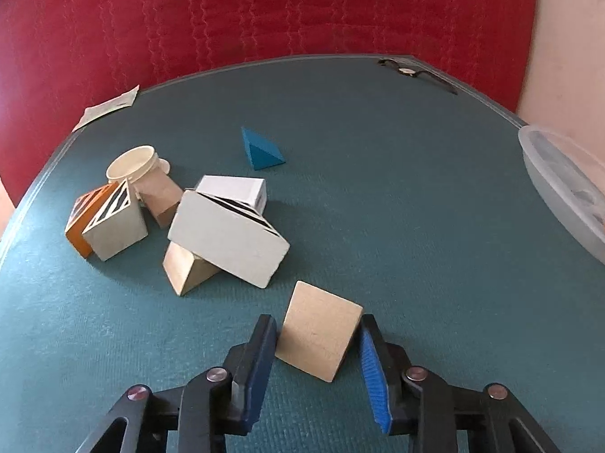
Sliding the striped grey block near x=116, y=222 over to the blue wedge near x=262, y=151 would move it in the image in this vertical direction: up.
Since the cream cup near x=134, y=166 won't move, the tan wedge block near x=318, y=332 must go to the left in the image to meet it.
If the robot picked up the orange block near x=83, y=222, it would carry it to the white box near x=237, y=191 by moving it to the right in the frame.
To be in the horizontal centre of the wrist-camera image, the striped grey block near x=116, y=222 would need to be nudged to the right.
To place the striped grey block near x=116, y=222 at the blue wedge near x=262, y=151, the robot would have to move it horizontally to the right in the image.
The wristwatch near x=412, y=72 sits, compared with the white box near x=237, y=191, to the right in the photo.
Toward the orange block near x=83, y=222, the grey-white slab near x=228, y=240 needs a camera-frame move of 12.4 cm to the left, 1.5 cm up and 1.2 cm forward.
